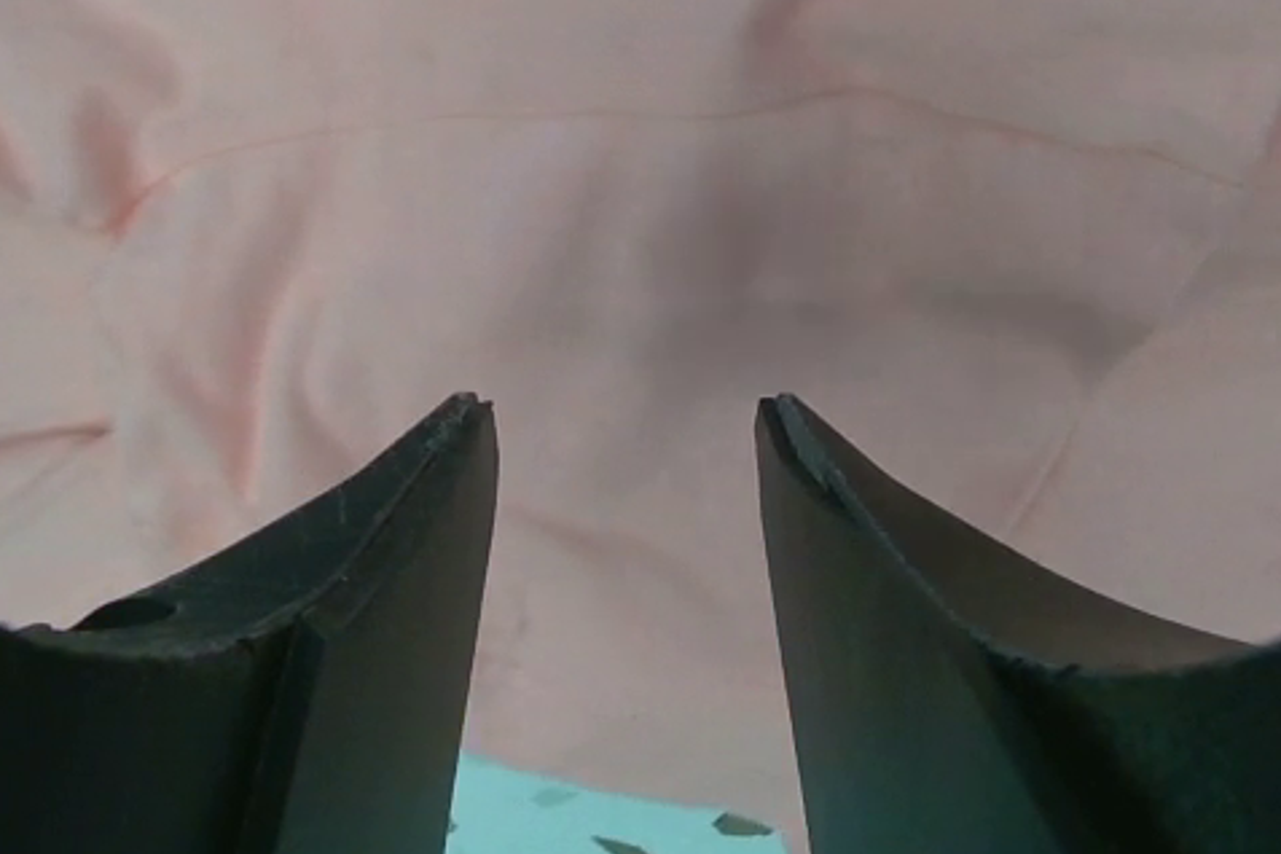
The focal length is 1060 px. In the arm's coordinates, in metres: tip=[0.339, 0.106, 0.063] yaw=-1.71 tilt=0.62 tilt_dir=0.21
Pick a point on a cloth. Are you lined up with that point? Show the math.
Cloth: pixel (291, 36)
Spot straight below the gripper: (698, 298)
Error right in the picture ≈ -0.082 m
Error up in the picture ≈ 0.049 m
Picture right, in the arm's axes = (cos(yaw), sin(yaw)) = (cos(-1.71), sin(-1.71)) = (-0.139, -0.990)
Picture up, in the arm's axes = (-sin(yaw), cos(yaw)) = (0.990, -0.139)
Move = error right × picture right + error up × picture up = -0.082 × (-0.139, -0.990) + 0.049 × (0.990, -0.139) = (0.060, 0.074) m
New position = tip + move = (0.339, 0.106) + (0.060, 0.074) = (0.399, 0.180) m
Length of the move = √(0.060² + 0.074²) = 0.095 m
Lined up (within 0.02 m)? 0.095 ≥ 0.02, so no
